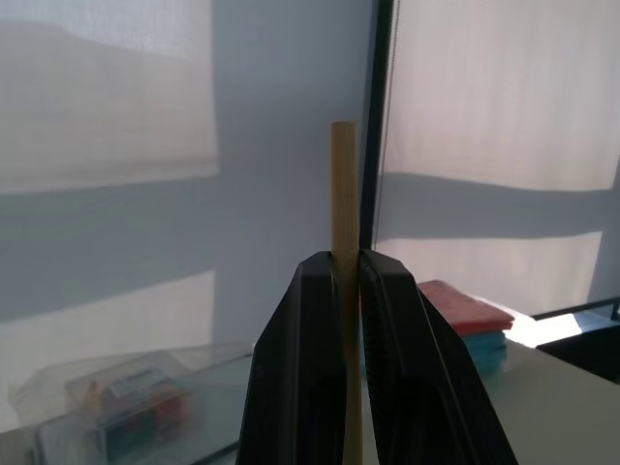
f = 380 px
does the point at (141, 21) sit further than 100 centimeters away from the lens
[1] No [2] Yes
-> 1
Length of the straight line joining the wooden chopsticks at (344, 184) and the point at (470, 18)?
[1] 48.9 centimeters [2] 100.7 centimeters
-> 2
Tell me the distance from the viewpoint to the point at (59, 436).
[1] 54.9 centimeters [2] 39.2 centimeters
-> 2
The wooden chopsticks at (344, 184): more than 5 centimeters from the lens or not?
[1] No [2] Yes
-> 2
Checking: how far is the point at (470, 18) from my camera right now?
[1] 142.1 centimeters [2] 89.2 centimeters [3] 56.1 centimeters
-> 2
